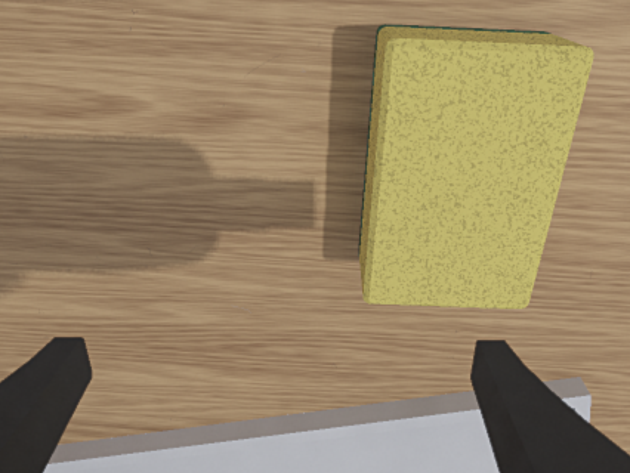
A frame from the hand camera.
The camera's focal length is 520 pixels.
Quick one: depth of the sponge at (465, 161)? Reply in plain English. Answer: The estimated depth of the sponge at (465, 161) from the camera is 15.9cm.
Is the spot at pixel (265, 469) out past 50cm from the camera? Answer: no
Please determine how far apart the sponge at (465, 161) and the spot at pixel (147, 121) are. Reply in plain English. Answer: The actual distance between the sponge at (465, 161) and the spot at pixel (147, 121) is close to 11.4cm.
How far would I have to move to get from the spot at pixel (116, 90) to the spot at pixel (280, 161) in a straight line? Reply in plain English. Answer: The straight-line distance between the spot at pixel (116, 90) and the spot at pixel (280, 161) is 6.4cm.
